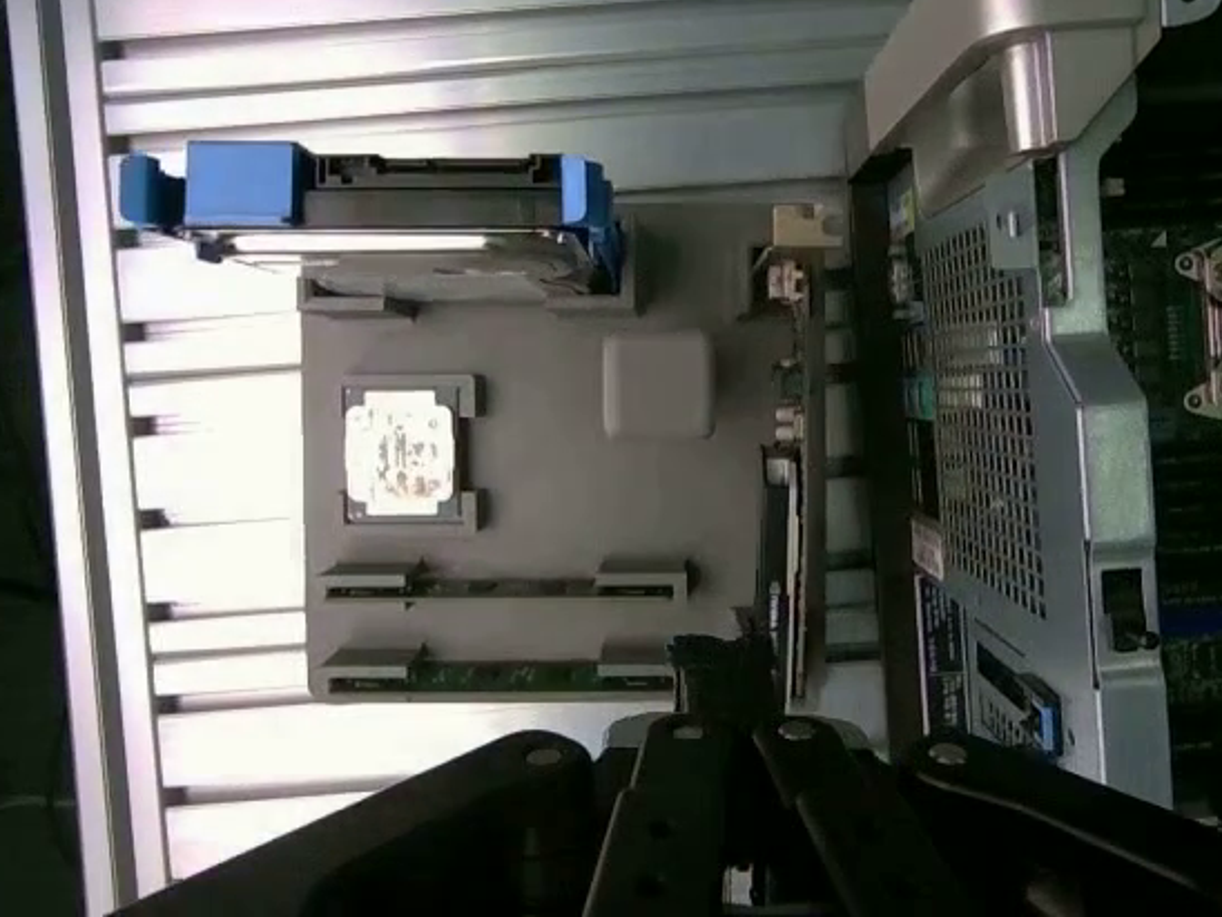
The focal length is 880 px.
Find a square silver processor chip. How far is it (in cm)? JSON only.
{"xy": [398, 427], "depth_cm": 35.0}
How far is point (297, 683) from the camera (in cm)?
37.2
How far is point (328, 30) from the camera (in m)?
0.37
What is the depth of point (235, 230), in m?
0.22
